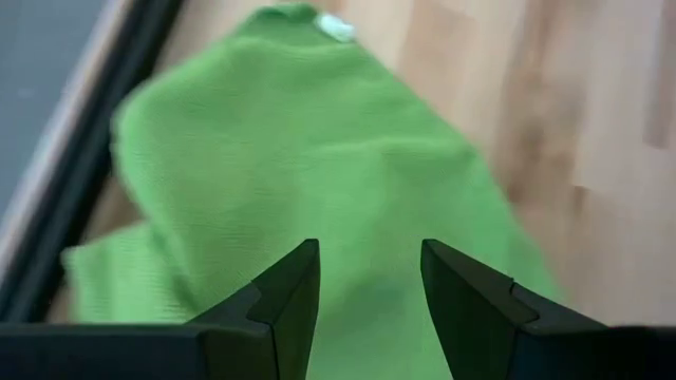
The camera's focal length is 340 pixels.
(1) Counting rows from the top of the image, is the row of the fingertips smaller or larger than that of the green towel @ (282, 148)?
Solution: larger
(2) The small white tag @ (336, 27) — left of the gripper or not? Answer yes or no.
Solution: yes
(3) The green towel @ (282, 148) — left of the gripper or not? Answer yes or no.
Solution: yes
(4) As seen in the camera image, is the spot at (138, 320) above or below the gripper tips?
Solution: below
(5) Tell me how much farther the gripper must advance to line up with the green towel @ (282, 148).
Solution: 10.0 cm
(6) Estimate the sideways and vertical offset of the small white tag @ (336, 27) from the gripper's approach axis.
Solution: left by 1.4 cm, then up by 8.0 cm
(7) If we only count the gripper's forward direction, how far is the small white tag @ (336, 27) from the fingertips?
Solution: 14.3 cm
